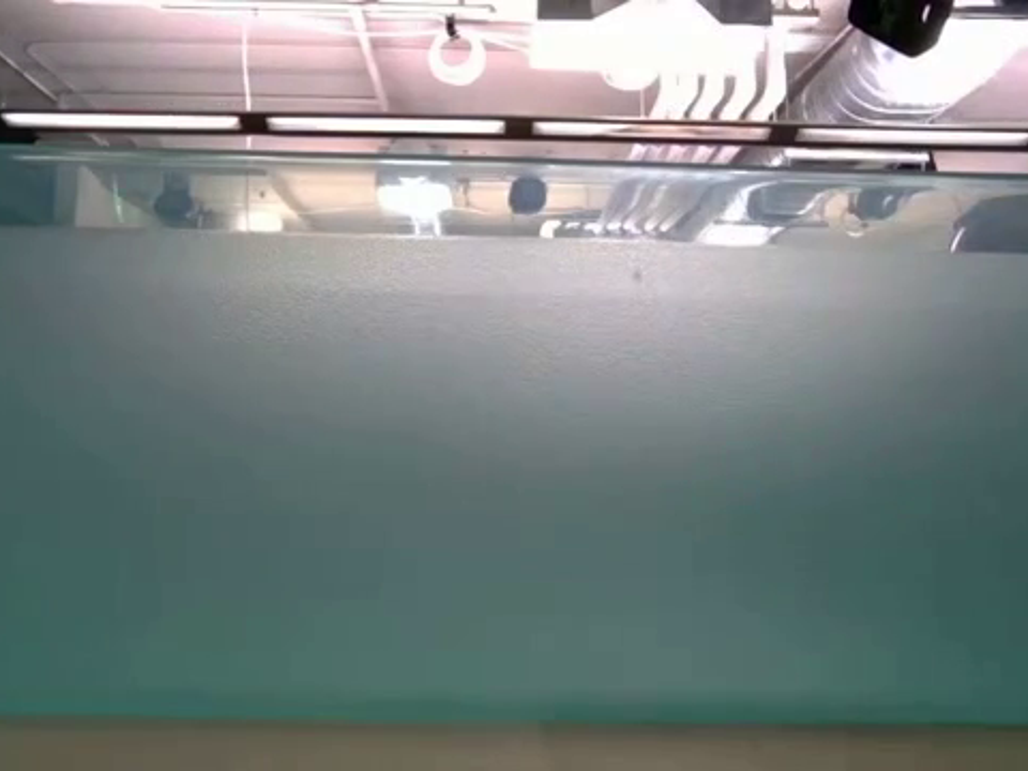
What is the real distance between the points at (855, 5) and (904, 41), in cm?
4.3
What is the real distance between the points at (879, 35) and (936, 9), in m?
0.037
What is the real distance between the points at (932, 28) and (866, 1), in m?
0.053
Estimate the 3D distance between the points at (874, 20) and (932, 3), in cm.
4.0
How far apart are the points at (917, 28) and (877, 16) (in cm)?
3.4
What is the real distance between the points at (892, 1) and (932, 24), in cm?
2.9
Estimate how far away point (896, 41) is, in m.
0.399
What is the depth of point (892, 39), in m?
0.400
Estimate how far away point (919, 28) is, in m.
0.381
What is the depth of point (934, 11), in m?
0.372
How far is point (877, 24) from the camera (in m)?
0.404
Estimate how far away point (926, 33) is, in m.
0.383
